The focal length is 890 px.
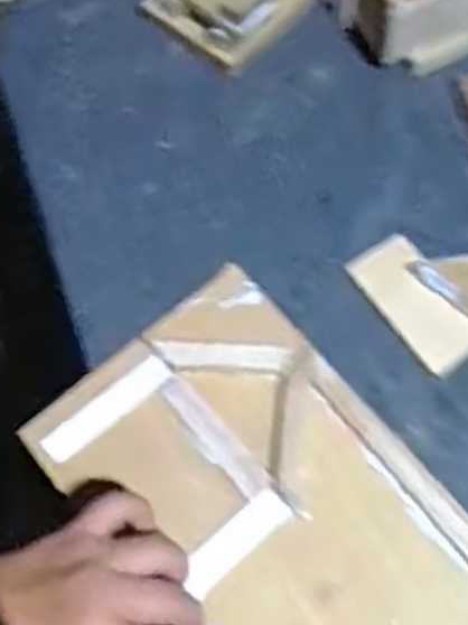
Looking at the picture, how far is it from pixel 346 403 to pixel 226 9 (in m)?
0.289

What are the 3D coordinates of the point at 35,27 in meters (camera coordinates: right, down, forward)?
(-0.147, -0.211, 0.646)

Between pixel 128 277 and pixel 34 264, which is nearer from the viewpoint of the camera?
pixel 128 277

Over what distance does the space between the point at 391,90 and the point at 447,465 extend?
27.6 centimetres

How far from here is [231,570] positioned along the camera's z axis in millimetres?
504

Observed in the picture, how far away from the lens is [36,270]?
144.6cm

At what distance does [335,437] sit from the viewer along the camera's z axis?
1.725 ft

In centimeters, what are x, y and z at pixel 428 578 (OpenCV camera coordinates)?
(10.7, 14.5, 50.2)

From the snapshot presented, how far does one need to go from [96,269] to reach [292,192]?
145mm

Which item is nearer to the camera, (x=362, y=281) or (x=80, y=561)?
(x=80, y=561)

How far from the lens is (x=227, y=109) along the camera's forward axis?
641 mm

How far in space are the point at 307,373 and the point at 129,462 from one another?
11.7cm

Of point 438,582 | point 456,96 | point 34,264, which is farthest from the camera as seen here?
point 34,264

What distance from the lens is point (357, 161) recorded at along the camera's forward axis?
616 mm

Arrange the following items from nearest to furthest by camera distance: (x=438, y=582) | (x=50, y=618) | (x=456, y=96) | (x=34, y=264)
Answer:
(x=50, y=618), (x=438, y=582), (x=456, y=96), (x=34, y=264)

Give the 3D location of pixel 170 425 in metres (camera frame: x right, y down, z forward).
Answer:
(-0.037, 0.066, 0.533)

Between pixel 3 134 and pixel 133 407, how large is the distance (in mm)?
1083

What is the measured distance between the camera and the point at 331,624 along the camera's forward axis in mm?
495

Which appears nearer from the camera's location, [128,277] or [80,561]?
[80,561]

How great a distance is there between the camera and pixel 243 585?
0.501m

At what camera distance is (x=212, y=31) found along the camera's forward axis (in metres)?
0.627

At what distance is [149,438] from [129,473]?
0.023 meters

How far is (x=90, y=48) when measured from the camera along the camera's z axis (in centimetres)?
64.7
